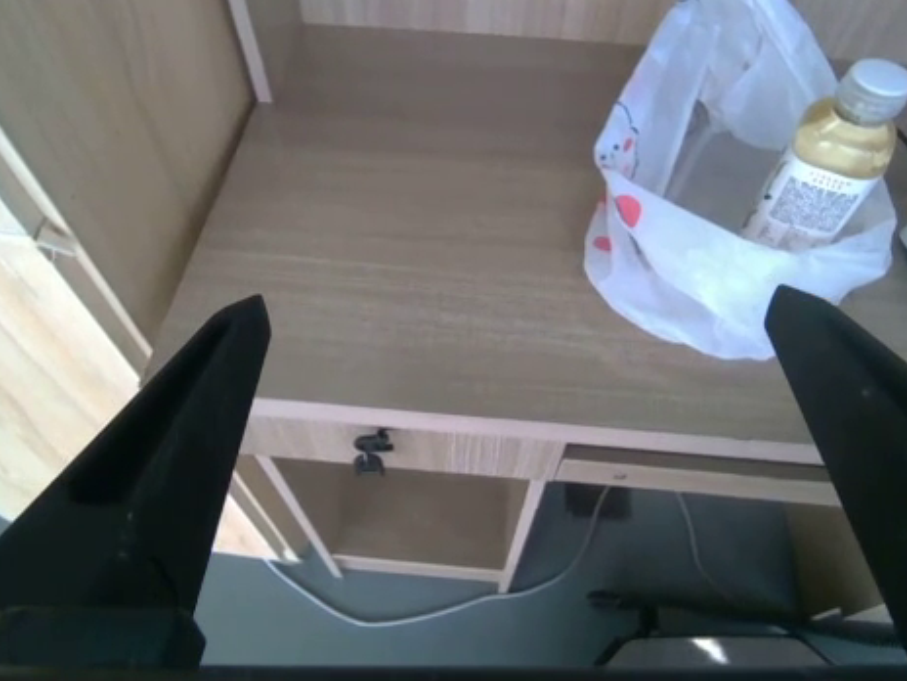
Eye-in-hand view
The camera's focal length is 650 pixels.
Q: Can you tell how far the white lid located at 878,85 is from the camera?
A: ~38.7 cm
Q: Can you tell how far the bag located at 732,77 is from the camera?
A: ~59.6 cm
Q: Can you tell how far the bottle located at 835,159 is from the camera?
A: ~41.6 cm
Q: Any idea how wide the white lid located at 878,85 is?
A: ~3.7 cm
